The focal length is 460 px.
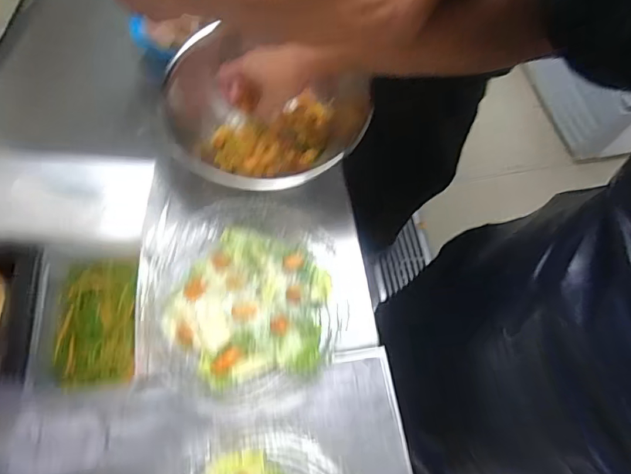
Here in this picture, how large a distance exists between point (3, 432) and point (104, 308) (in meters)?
0.15

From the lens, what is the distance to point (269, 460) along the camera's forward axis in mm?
482

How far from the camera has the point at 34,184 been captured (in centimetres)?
53.6

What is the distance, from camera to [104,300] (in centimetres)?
54.1

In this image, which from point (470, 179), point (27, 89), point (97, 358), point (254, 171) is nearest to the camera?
point (97, 358)

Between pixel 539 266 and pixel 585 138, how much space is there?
4.852ft

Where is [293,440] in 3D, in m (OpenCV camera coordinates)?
(-0.024, 0.212, 0.491)

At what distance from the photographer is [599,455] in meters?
0.32

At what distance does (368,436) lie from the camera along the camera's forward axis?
0.53 metres

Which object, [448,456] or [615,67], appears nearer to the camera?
[615,67]

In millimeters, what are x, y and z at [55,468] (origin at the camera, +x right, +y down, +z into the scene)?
(-270, 239, 476)

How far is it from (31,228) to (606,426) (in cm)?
58.5

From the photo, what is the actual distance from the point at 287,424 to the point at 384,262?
1.08 meters

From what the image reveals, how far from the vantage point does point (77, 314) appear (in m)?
0.53

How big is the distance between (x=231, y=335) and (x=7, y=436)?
0.821 feet

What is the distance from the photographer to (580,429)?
1.110 feet

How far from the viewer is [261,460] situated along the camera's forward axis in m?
0.48

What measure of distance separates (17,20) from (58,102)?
16.0 cm

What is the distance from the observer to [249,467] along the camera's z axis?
0.47 m

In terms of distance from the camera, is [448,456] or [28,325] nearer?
[28,325]

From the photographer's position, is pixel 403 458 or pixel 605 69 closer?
pixel 605 69

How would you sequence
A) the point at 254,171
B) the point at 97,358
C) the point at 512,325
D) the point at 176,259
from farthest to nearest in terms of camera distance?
the point at 254,171 → the point at 176,259 → the point at 97,358 → the point at 512,325

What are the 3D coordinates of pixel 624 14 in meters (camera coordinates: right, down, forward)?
(0.217, -0.157, 0.329)
